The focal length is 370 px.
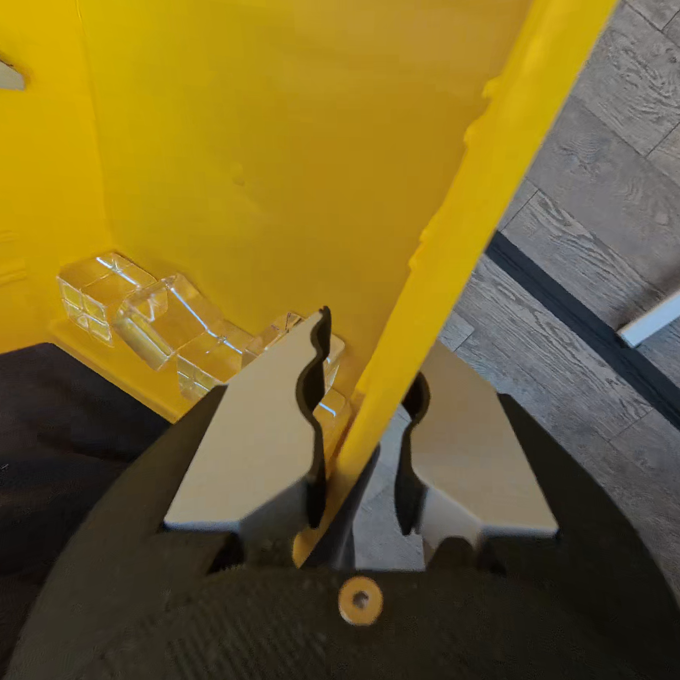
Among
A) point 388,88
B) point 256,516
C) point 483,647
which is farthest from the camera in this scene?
point 388,88

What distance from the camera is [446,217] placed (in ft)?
0.21

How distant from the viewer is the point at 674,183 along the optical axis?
0.74 meters

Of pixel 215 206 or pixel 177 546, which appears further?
pixel 215 206

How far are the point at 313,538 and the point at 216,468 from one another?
0.06 meters

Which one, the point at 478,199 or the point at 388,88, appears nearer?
the point at 478,199

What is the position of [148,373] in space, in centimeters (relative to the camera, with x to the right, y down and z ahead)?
(-11.1, 2.0, 22.4)

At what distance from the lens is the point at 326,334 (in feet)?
0.41

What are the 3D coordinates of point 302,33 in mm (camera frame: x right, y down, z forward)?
(-12, -104, 128)

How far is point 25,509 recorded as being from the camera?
0.23 metres

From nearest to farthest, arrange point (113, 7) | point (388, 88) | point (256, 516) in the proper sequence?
point (256, 516)
point (388, 88)
point (113, 7)

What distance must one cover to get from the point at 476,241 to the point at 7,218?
0.23 m

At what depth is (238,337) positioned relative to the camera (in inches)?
8.26

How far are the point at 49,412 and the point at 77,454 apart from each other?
0.04 meters

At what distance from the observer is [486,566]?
0.203ft

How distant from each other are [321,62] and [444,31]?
4.3 cm

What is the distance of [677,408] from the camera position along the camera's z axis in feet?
2.77

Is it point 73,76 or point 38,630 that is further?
point 73,76

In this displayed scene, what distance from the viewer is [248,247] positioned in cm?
18.1

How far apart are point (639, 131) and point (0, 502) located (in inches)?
44.04

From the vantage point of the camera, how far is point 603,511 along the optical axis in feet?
0.20

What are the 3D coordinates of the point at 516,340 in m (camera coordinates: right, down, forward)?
(0.459, 0.002, 0.922)

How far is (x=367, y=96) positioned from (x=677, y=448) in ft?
3.87
